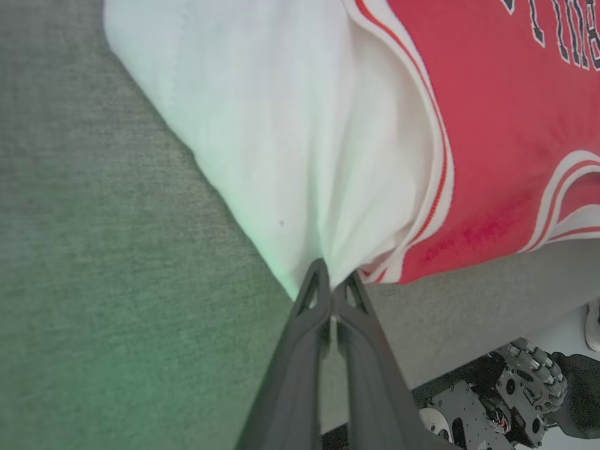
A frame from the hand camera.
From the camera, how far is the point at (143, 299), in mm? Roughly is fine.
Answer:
104 millimetres.
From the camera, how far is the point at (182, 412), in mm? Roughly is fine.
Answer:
108 millimetres.
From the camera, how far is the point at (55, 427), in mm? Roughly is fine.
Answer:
95 millimetres.
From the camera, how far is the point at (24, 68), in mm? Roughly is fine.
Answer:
91 millimetres.
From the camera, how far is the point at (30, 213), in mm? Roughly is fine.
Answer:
92 millimetres.
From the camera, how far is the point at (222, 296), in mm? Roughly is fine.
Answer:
112 millimetres.
